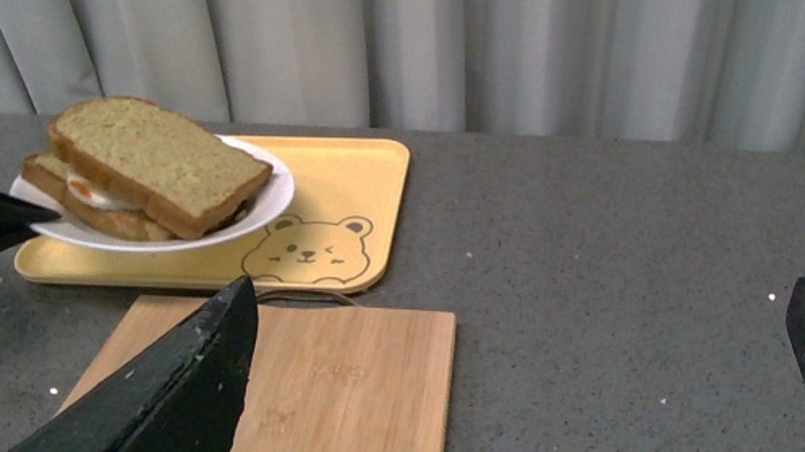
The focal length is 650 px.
How far left/right must the TCP travel to sit in line with the wooden board at (337, 447) (inches)?
3.0 in to the left to line up with the wooden board at (337, 447).
How far are the gripper fingertips from the plate at (272, 198) (inches)?
The fingertips are 17.5 in from the plate at (272, 198).
how far forward must the claw go to be level with the wooden board at (337, 447)
I need it in inches.
Looks like 6.2 in.
Teleop check: in the wrist view, should I jog up or down to line up with the wooden board at (337, 447), and how far (inches)?
Around 10.4 in down, I think.
